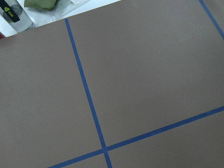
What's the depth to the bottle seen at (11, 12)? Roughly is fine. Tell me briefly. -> Maybe 519 mm.
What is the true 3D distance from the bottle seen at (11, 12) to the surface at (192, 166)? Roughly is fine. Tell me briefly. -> Roughly 626 mm in a straight line.
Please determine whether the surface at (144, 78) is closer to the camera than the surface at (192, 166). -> no
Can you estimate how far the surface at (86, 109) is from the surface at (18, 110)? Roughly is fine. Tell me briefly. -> approx 176 mm
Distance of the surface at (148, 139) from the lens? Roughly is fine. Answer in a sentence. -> The camera is 411 mm from the surface at (148, 139).
